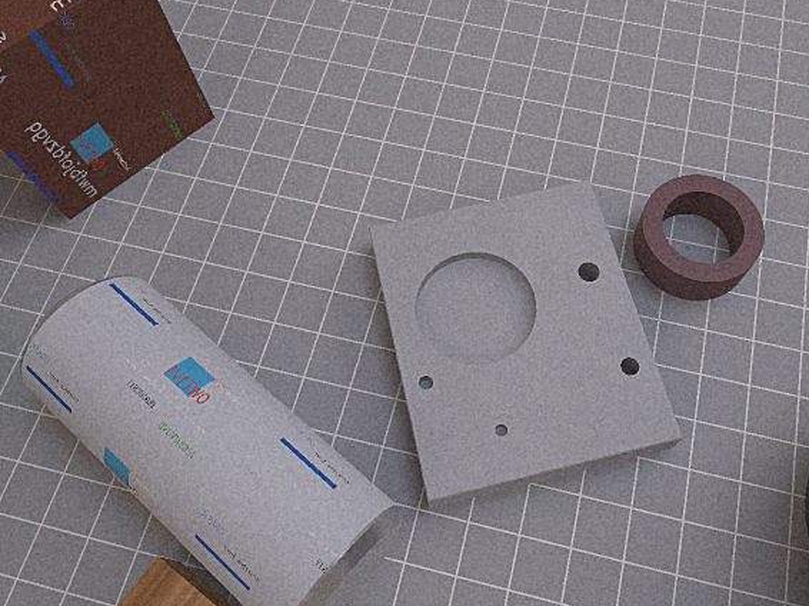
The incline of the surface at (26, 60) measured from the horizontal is 90°.
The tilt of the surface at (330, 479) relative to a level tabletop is 44°.
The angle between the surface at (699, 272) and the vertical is 88°.
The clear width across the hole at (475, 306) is 5 cm.
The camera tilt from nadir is 23°.
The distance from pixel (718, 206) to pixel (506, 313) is 10 cm.
